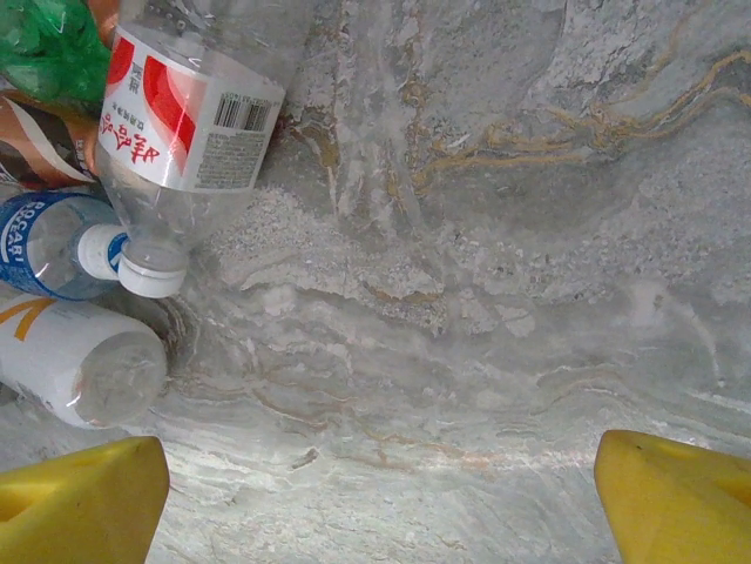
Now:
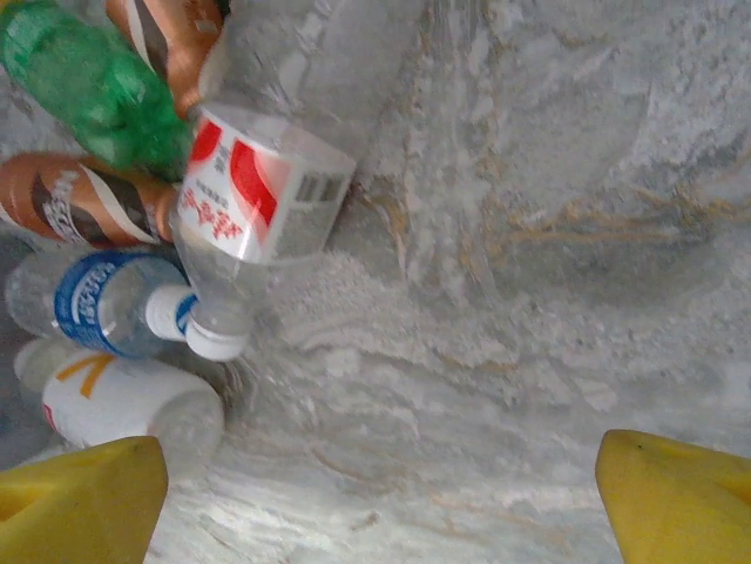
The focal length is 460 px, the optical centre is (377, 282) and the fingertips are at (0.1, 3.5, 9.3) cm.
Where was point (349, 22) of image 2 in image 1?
out of view
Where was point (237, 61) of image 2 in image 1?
out of view
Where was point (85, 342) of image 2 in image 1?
[17, 284]
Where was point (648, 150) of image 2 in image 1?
[564, 69]
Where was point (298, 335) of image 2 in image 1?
[237, 275]
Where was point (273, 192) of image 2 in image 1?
[190, 113]
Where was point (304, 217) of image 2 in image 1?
[228, 144]
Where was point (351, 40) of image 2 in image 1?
out of view
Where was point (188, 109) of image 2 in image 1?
[109, 33]
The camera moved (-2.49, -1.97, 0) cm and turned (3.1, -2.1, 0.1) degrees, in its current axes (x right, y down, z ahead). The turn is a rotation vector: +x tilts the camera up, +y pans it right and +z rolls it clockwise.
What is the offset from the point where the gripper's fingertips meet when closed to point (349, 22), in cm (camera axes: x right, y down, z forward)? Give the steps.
In image 1: out of view, so can't triangulate
Depth ≈ 21.5 cm
Right of the camera = (x - centre x) * depth / focal length = (349 - 377) * 21.5 / 460 = -1.3 cm
Down from the camera = (y - centre y) * depth / focal length = (22 - 282) * 21.5 / 460 = -12.2 cm
Offset = (right, down, depth) - fingertips = (-1.3, -12.2, 21.5) - (0.1, 3.5, 9.3) = (-1.4, -15.7, 12.2) cm
Between the fingers? no
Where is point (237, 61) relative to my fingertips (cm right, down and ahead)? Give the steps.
In image 1: out of view, so can't triangulate
Depth ≈ 17.6 cm
Right of the camera = (x - centre x) * depth / focal length = (237 - 377) * 17.6 / 460 = -5.4 cm
Down from the camera = (y - centre y) * depth / focal length = (61 - 282) * 17.6 / 460 = -8.5 cm
Offset = (right, down, depth) - fingertips = (-5.4, -8.5, 17.6) - (0.1, 3.5, 9.3) = (-5.5, -12.0, 8.3) cm
Between the fingers? no
